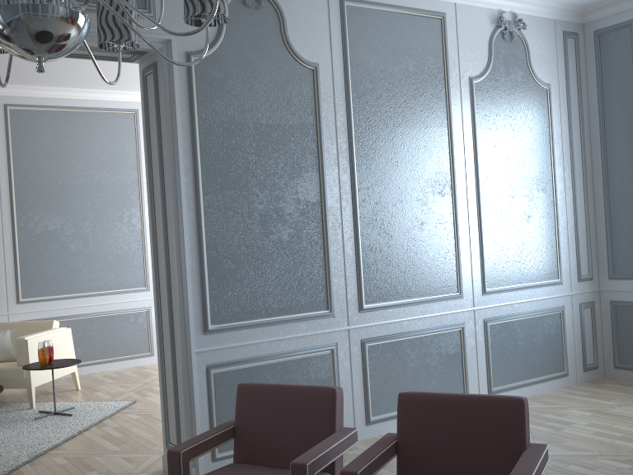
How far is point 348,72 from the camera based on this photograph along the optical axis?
4268 mm

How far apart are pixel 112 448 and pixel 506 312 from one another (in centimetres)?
270

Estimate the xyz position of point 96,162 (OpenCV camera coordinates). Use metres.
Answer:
(-2.16, -0.73, 7.09)

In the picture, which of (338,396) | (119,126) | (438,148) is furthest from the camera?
(119,126)

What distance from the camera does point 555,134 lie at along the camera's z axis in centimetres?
533

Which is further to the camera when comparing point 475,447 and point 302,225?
point 302,225

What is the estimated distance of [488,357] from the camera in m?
4.87

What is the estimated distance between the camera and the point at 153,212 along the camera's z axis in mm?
3823

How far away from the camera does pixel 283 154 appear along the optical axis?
4.01 metres

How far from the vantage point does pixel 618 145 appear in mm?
5378

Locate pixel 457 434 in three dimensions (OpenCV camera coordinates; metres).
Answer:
(0.48, 0.67, 2.52)

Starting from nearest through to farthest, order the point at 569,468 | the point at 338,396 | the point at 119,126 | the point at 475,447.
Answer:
the point at 475,447 → the point at 338,396 → the point at 569,468 → the point at 119,126

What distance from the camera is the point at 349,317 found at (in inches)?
167

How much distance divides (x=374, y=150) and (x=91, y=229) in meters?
3.70

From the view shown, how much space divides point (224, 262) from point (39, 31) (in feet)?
7.54

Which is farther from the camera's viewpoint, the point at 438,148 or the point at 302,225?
the point at 438,148

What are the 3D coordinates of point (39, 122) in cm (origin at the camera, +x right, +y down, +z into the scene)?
(-261, -108, 679)

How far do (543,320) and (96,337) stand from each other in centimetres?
418

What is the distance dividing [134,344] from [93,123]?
87.5 inches

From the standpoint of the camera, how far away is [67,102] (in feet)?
22.8

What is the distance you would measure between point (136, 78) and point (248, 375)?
382cm

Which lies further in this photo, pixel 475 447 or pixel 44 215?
pixel 44 215

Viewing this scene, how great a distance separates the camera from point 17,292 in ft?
21.8
